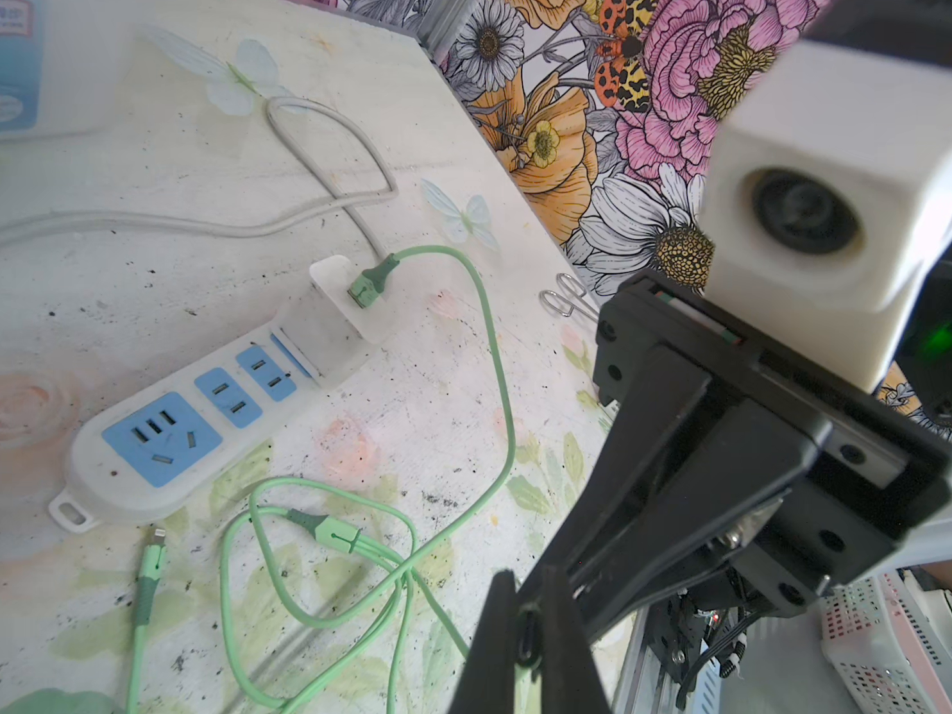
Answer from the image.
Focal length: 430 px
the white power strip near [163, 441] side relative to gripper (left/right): Left
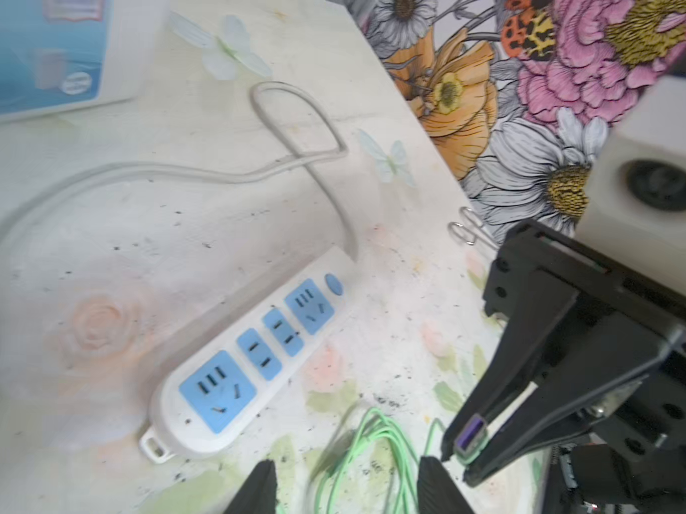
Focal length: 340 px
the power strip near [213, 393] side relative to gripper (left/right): Left
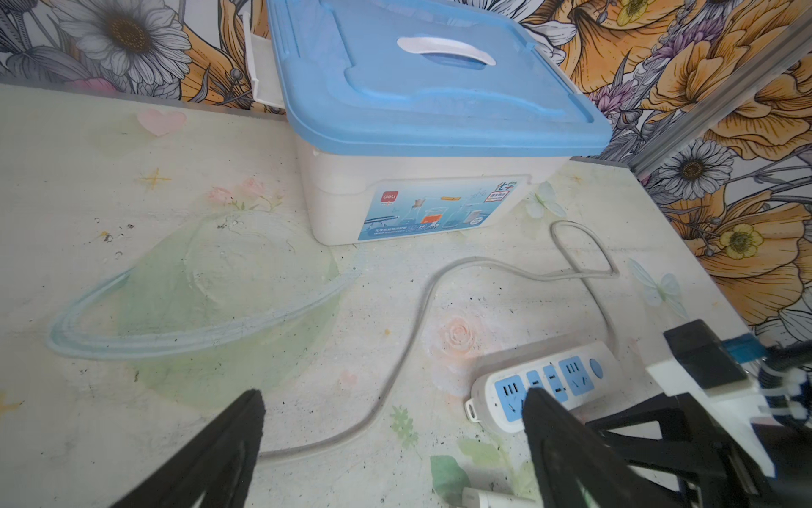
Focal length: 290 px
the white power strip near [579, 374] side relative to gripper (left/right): Right
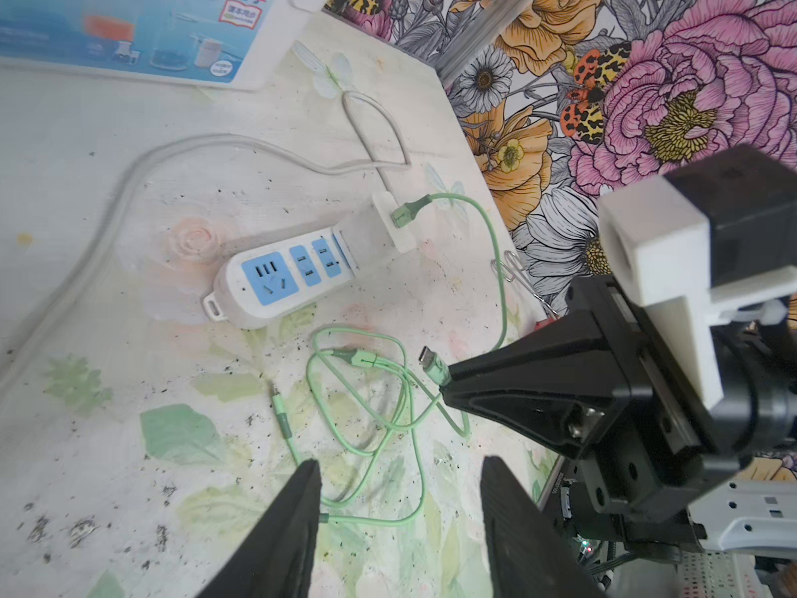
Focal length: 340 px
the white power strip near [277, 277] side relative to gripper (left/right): Left
